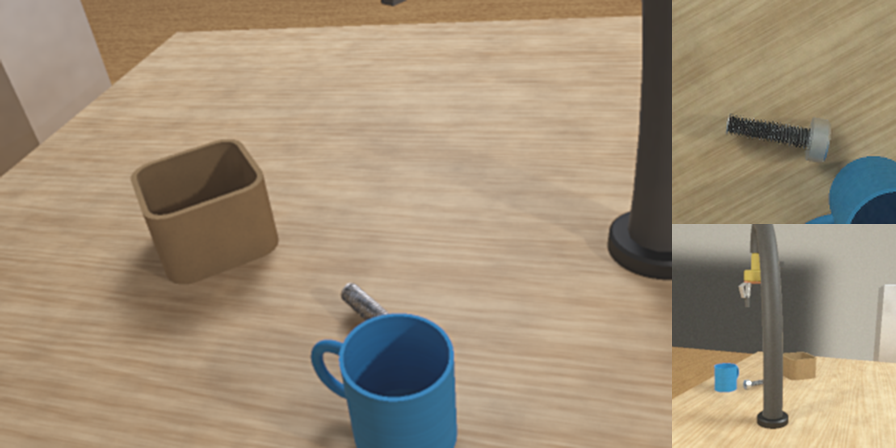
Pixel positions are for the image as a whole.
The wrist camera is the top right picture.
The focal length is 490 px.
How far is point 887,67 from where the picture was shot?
438 mm

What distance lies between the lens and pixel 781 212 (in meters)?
0.459

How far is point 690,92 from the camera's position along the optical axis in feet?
1.432

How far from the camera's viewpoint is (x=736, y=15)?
16.77 inches
